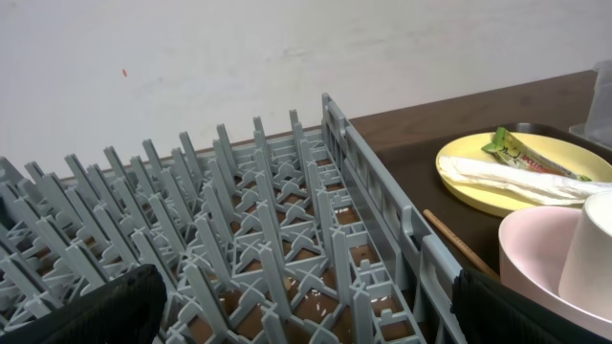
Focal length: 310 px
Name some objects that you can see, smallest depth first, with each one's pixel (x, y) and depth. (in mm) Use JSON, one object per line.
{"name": "white cup", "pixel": [585, 282], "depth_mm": 206}
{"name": "pink bowl", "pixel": [535, 242], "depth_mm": 270}
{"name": "white cloth", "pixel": [549, 189], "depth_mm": 322}
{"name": "gray plastic dish rack", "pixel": [302, 236], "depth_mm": 326}
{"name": "brown wooden chopstick", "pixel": [437, 223], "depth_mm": 333}
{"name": "yellow plate", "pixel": [491, 201], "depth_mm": 349}
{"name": "green snack wrapper", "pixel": [504, 146], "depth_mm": 428}
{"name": "black tray", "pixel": [412, 165], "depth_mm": 439}

